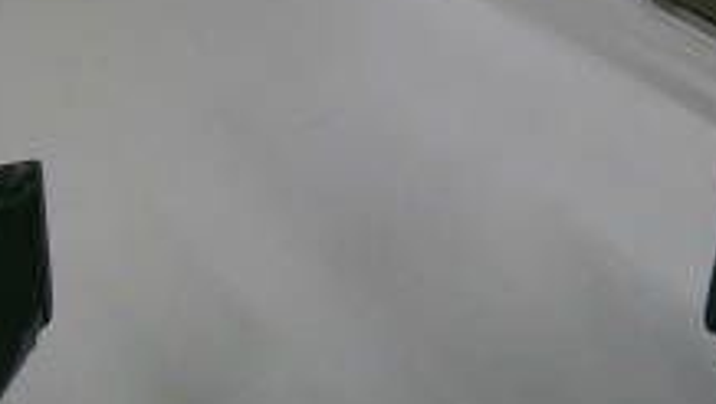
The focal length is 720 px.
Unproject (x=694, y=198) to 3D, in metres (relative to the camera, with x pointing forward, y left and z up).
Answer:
(0.172, -0.078, 0.001)

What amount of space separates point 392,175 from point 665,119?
0.072 metres

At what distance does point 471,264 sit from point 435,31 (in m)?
0.079

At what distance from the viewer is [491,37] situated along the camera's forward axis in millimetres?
205

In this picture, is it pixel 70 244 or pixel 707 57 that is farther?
pixel 707 57

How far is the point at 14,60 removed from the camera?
199mm

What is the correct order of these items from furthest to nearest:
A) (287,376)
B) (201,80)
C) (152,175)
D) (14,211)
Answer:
(201,80) > (152,175) > (287,376) > (14,211)

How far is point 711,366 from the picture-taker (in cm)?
14.7

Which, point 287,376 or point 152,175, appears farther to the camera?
point 152,175

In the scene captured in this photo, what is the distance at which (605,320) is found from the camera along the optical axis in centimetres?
15.3

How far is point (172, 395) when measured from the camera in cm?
14.2

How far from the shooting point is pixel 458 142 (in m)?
0.181

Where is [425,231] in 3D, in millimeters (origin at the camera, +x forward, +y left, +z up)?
(166, -15, -6)

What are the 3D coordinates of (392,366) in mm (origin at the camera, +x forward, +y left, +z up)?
(146, -6, -32)

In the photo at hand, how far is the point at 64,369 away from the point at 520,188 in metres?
0.109

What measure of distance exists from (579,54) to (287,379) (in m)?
0.122

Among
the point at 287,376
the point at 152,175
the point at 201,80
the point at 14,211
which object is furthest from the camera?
the point at 201,80

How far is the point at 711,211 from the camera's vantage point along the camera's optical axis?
0.556 ft

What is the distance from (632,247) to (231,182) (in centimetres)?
9.3

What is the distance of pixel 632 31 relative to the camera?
0.206 meters

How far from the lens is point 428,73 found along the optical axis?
0.196 meters

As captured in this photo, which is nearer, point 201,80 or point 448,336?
point 448,336

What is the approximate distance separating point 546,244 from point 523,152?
2.7cm
